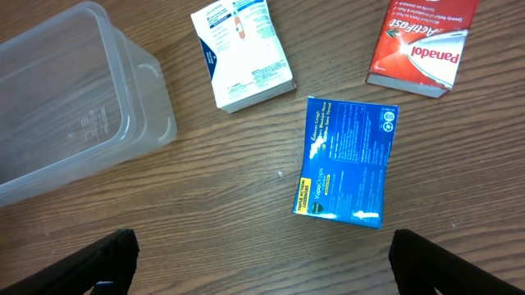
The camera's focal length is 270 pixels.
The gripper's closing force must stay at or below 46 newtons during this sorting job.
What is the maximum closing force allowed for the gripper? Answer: The maximum closing force allowed is 46 newtons.
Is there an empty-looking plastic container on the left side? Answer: Yes, there is an empty-looking plastic container on the left.
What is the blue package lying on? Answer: The blue package is lying on a brown wooden surface.
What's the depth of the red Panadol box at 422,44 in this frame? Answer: approx. 0.233 m
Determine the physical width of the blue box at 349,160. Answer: approx. 0.072 m
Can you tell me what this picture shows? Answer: A greyish plastic container and three small packages, one blue, one mostly white and one red and white, sit on a brown wooden surface, with dark gripper tips at the lower corners.
